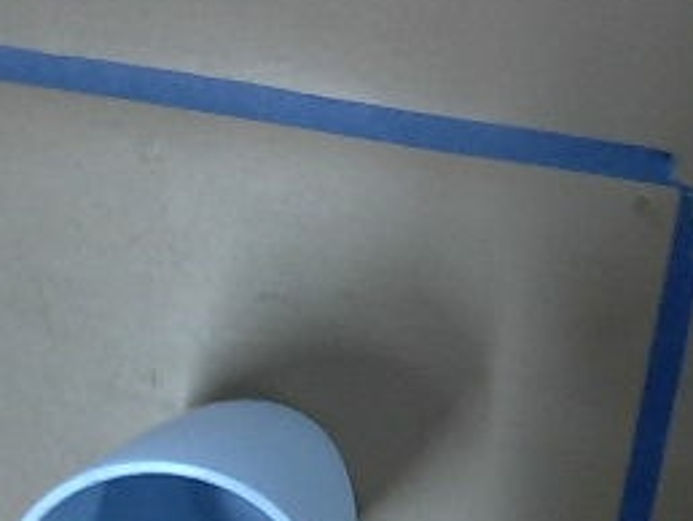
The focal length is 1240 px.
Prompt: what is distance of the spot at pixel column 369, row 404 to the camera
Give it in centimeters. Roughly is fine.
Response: 37 centimeters.

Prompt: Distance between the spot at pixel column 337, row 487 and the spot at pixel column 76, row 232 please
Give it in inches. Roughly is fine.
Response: 4 inches.

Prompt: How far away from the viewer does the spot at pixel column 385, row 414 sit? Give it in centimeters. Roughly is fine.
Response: 37 centimeters.

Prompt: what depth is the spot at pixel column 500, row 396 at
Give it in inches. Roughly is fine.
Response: 14 inches.

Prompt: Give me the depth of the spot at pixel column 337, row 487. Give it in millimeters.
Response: 337 millimeters.

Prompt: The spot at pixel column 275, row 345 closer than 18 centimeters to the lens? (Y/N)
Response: N.

